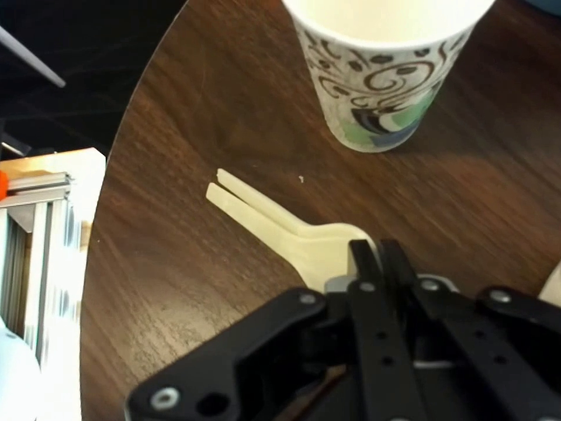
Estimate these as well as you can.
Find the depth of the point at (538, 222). I'd say 23.1 centimetres.
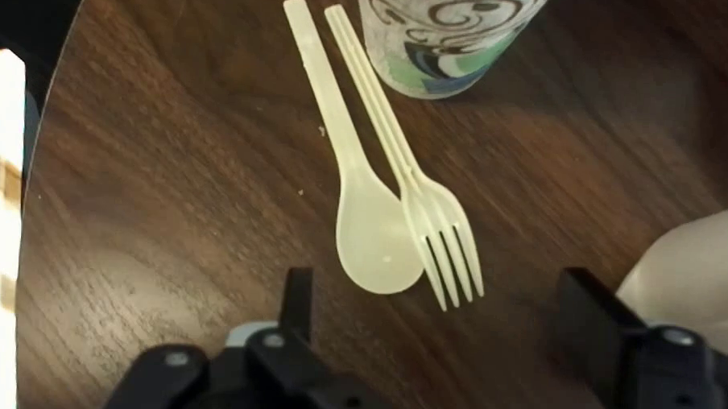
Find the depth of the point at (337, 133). I'd say 26.7 centimetres.
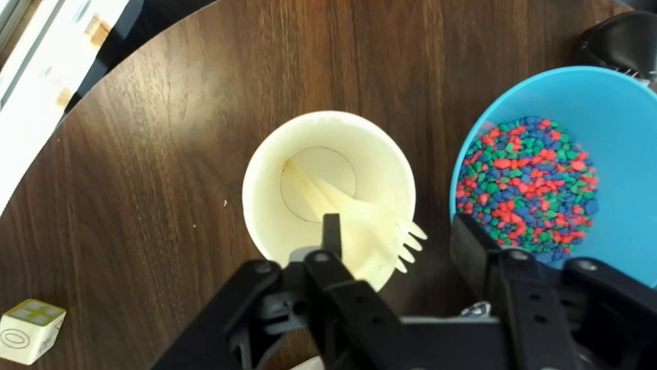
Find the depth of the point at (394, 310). I'd say 32.5 centimetres.
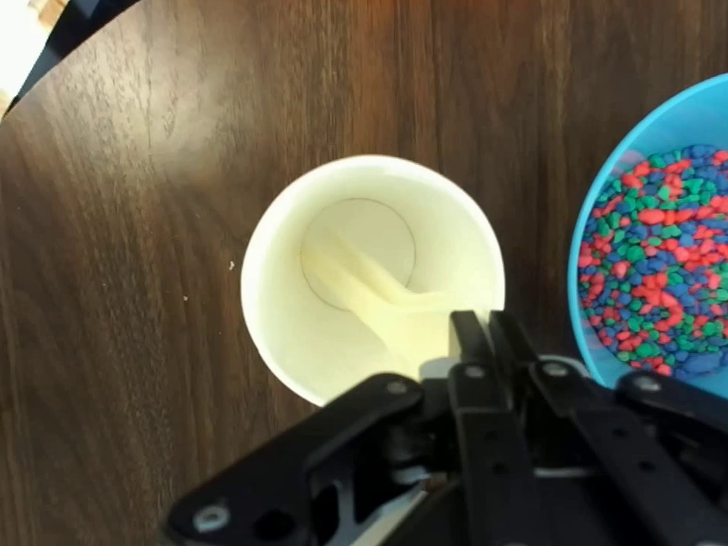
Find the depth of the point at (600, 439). I'd say 9.4 centimetres.
